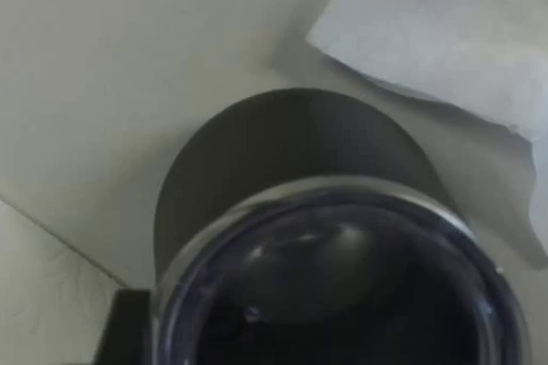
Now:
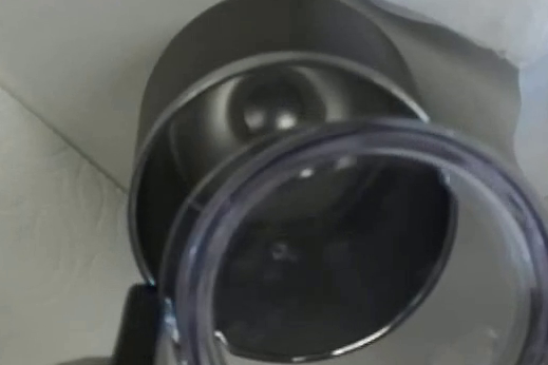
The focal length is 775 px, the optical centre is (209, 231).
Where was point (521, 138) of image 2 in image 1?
[536, 208]
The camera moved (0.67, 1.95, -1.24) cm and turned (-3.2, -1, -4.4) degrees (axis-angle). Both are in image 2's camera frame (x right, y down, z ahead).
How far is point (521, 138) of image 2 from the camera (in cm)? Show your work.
Match in image 1: (536, 208)
Lens distortion: small
Corrected for the turn = (536, 208) rotated by (3.2, 1, 4.4) degrees = (555, 190)
Disparity in y = 190 - 138 = 52 px
Pixels from centre = 190 - 231 = -41 px
Depth = (focal length × move down - pixels from centre × move ahead) / disparity = (775 × 1.95 - (-41) × (-1.24)) / 52 = (1511.25 - 50.84) / 52 = 1460.41 / 52 = 28.1 cm
